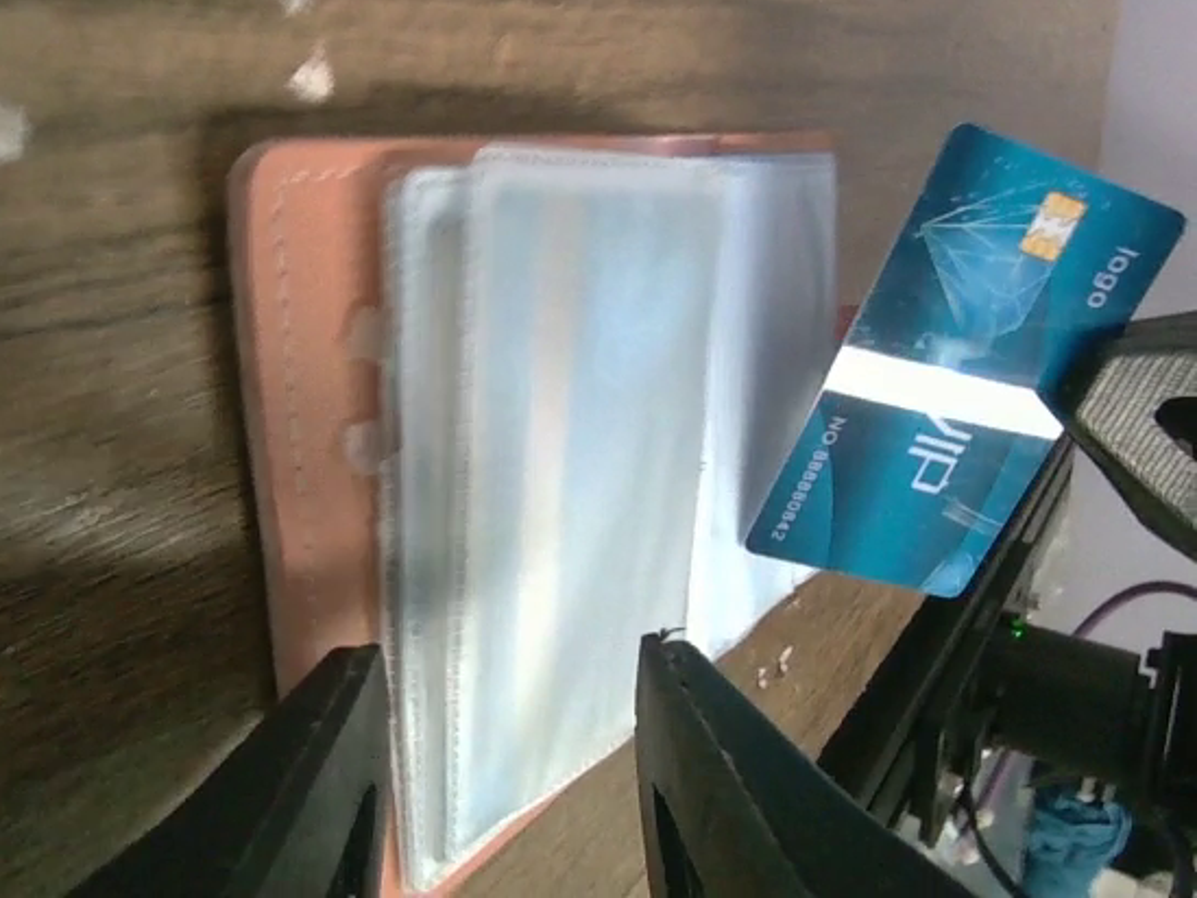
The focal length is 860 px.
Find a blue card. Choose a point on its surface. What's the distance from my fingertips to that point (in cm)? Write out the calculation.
Where the fingertips would meet: pixel (513, 693), depth ~ 9.5 cm
Blue card: pixel (1025, 256), depth ~ 14.9 cm
Forward = object depth - fingertip depth = 14.9 - 9.5 = 5.4 cm
Right of the fingertips ~ 9.0 cm
Down from the fingertips ~ -5.7 cm
Total distance = sqrt(forward**2 + right**2 + down**2) = sqrt(5.4**2 + 9.0**2 + (-5.7)**2) = 11.9 cm
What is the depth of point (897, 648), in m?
0.34
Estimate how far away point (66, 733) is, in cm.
8.0
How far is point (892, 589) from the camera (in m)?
0.31
